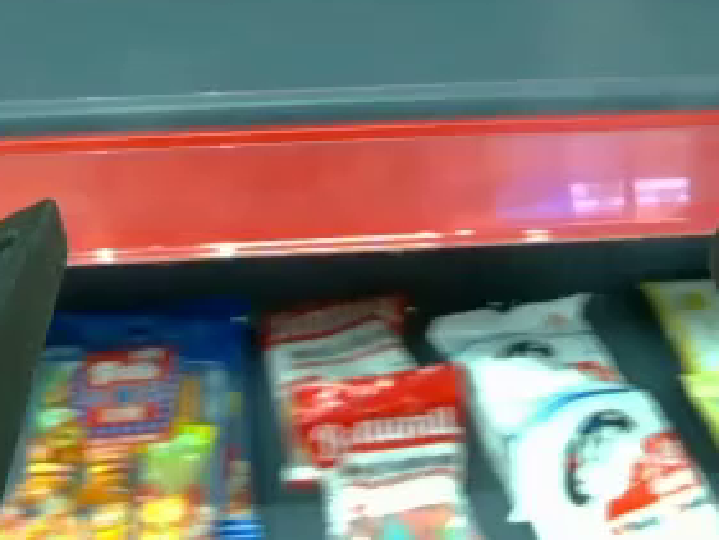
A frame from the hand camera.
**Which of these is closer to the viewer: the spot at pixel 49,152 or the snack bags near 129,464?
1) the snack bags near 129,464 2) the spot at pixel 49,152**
2) the spot at pixel 49,152

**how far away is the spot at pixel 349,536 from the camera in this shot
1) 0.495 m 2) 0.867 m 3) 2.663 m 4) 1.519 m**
1) 0.495 m

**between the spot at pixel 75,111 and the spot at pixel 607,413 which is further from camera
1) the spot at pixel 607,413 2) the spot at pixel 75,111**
1) the spot at pixel 607,413

